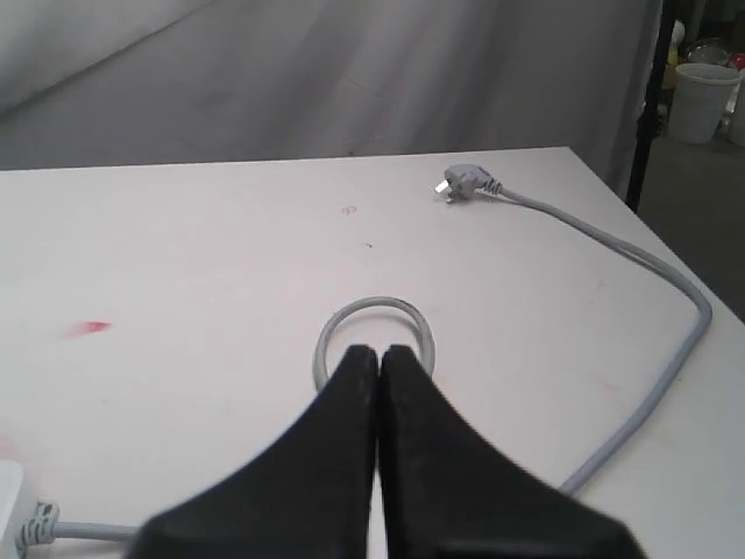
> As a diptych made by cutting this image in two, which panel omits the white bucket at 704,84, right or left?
left
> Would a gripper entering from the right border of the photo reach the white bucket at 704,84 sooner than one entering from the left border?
yes
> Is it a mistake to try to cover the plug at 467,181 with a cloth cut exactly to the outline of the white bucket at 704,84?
no
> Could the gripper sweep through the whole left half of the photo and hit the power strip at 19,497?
yes
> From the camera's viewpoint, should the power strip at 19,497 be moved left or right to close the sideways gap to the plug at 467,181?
right
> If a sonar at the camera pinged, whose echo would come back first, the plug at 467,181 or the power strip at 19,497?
the power strip
